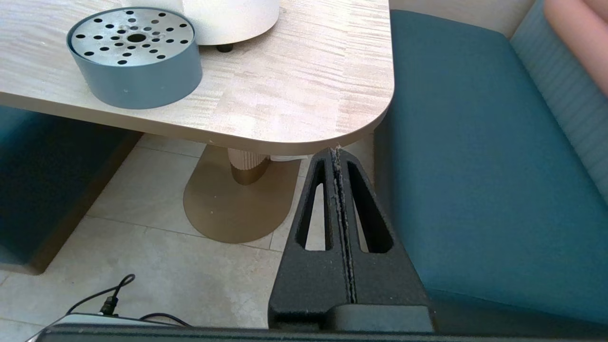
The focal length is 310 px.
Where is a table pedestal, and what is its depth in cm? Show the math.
Pixel: (235, 210)
Edges: (185, 188), (290, 206)
Size in the image = √((290 - 185)² + (206 - 188)²) = 107 px
Real size ≈ 39.5 cm
Distance from the camera = focal length × real size / size in the image = 310 × 39.5 / 107 = 114.4 cm
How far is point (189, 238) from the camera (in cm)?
101.1
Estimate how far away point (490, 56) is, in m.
1.042
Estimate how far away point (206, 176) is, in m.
1.172
